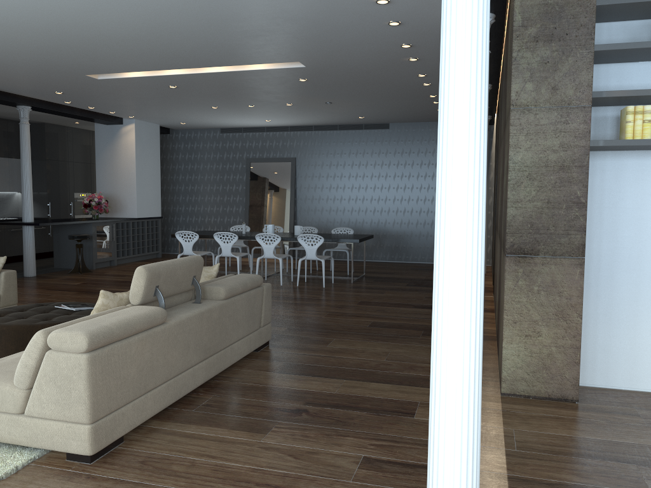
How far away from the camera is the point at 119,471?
2865 mm

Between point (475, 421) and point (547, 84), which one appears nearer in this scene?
point (475, 421)

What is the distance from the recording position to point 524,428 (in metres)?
3.43

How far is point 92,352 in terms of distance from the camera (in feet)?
9.59

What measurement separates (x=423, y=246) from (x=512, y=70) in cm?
843

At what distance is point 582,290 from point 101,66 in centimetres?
607

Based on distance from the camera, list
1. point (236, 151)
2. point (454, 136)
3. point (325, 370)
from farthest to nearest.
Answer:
point (236, 151) > point (325, 370) > point (454, 136)

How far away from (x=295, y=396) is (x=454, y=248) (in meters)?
2.40

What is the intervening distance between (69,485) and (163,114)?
9347 millimetres

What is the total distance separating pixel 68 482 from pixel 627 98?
13.1 feet

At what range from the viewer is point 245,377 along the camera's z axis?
436 centimetres

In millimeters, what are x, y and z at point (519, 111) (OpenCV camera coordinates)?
(1310, -897, 3816)

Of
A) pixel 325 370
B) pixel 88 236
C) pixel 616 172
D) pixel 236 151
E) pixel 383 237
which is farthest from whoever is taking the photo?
pixel 236 151

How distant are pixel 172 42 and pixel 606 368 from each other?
506 centimetres

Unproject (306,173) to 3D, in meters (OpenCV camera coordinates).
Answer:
(-0.44, -1.60, 12.70)

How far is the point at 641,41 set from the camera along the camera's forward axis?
394 centimetres

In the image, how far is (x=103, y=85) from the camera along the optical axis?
8.19 metres

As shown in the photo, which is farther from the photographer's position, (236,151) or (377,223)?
(236,151)

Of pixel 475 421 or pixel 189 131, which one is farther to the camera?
pixel 189 131

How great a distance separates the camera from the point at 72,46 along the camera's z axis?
6.08m

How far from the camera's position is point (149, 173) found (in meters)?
12.3

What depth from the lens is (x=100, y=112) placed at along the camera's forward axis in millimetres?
10796

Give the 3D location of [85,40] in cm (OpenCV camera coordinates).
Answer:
(-249, -211, 585)
